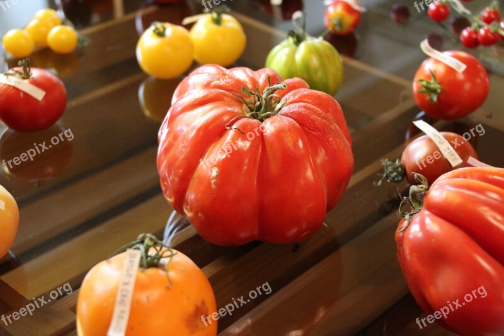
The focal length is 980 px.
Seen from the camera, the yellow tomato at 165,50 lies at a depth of 33.4 inches.
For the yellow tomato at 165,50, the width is 2.0 inches.
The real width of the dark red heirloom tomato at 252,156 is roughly 4.7 inches.
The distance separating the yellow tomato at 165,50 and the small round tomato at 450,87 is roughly 9.6 inches.
